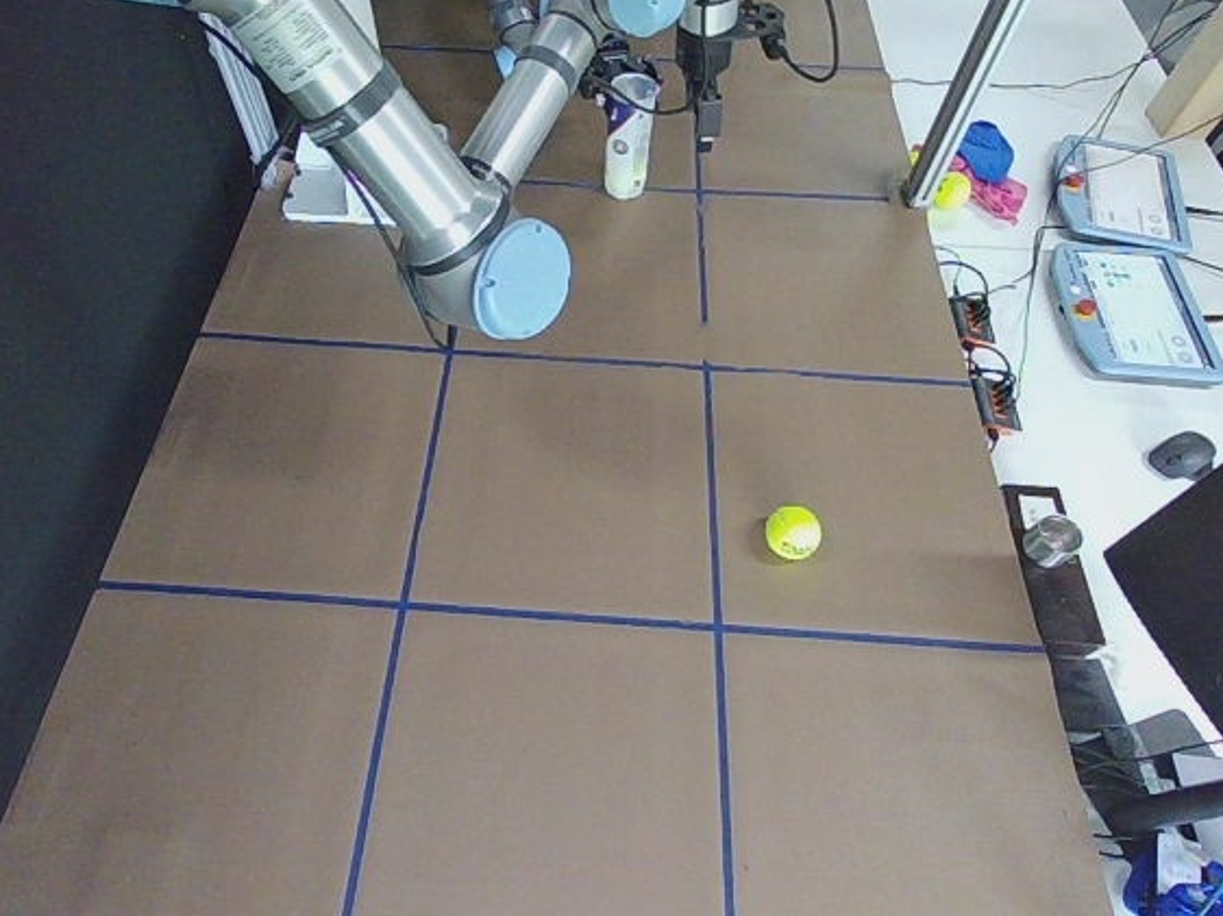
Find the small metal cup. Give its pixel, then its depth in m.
(1049, 540), 1.079 m
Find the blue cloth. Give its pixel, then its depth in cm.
(984, 146), 167.1 cm
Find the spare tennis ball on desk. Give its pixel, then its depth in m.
(954, 190), 1.548 m
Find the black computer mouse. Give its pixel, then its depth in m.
(1182, 455), 1.232 m
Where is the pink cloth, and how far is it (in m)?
(1006, 199), 1.573 m
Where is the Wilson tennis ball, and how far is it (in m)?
(793, 531), 1.020 m
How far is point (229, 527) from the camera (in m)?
1.083
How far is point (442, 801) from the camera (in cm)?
89.4
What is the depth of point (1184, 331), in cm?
137.9
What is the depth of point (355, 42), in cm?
64.6
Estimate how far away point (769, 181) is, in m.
1.474
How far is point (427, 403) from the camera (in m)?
1.194
